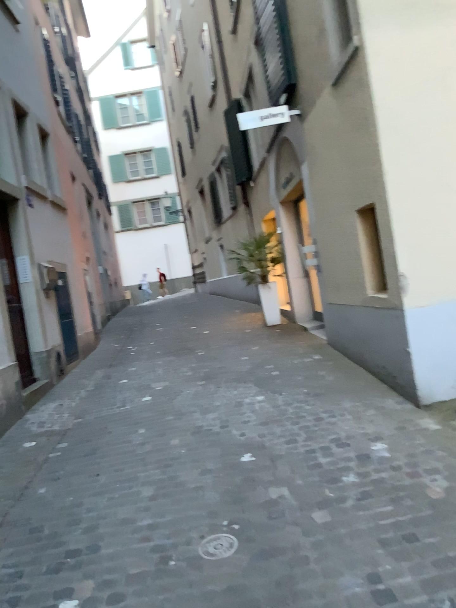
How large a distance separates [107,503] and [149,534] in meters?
0.50

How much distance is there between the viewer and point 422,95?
12.0 ft

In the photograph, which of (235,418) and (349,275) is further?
(349,275)

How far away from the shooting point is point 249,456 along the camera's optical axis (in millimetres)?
3256

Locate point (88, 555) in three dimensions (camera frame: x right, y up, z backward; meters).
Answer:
(-0.67, -1.25, -2.43)

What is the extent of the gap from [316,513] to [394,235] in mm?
2045

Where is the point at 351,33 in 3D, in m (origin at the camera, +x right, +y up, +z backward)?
(0.94, 1.99, -3.80)

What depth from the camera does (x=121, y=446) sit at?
3791mm

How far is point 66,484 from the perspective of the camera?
3.26 m

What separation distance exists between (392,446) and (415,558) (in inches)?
41.3

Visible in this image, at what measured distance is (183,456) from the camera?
3.43 metres

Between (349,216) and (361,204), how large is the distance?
0.30 metres

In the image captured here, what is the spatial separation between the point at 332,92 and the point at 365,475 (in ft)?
10.2

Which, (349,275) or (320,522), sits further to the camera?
(349,275)

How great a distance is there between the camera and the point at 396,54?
363 centimetres

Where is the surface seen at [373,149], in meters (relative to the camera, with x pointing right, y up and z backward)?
(1.05, 1.07, -3.63)

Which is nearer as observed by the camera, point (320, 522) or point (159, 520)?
point (320, 522)

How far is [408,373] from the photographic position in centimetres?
364

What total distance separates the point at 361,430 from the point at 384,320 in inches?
37.5

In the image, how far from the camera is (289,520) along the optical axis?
2.46 m

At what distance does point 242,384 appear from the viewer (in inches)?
194

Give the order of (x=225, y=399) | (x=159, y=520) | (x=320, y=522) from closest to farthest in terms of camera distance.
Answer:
(x=320, y=522) < (x=159, y=520) < (x=225, y=399)

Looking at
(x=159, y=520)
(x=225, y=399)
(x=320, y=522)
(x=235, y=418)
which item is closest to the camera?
(x=320, y=522)
